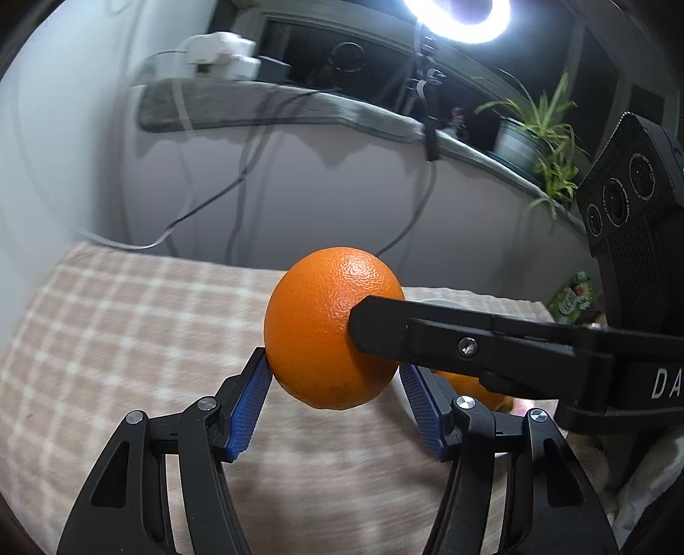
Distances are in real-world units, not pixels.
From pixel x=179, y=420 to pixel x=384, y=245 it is 0.44 m.
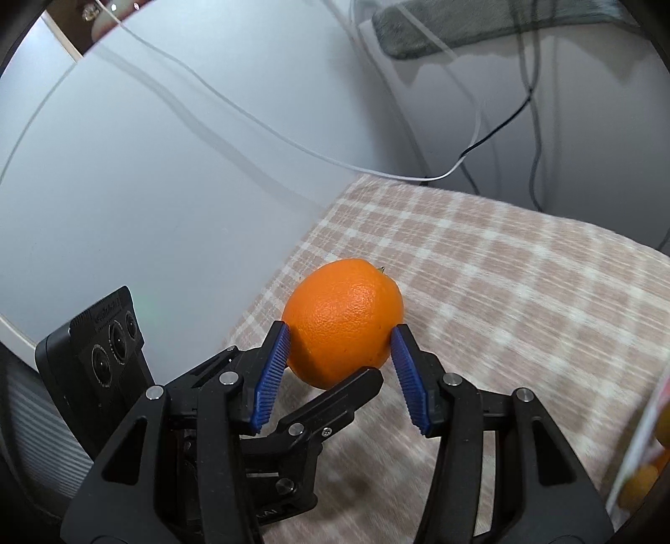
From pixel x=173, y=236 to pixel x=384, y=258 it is 0.22 m.
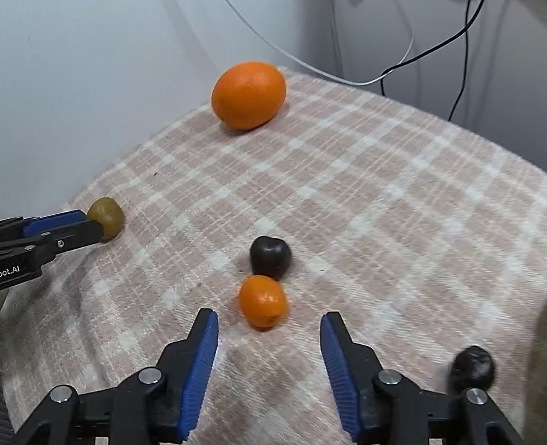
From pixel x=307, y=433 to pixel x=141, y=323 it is 0.12 m.
